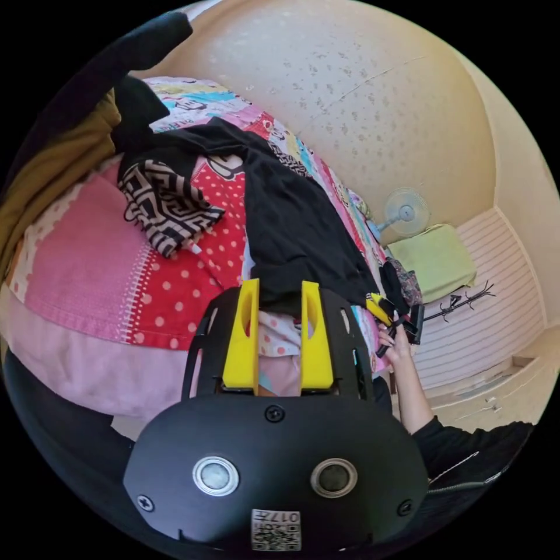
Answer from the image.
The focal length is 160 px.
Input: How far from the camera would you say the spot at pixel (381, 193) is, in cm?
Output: 152.8 cm
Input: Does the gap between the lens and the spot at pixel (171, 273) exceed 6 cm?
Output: yes
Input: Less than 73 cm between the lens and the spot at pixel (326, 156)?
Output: no
